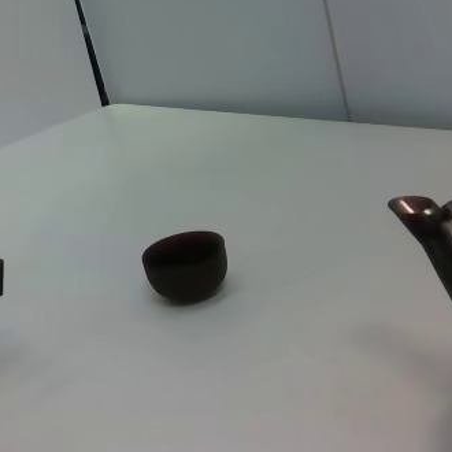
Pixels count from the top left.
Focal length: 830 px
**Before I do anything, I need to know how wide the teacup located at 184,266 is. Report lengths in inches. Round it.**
Close to 2 in.

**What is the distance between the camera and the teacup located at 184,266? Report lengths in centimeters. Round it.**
Looks like 49 cm.

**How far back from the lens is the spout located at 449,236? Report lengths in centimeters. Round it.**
Roughly 31 cm.

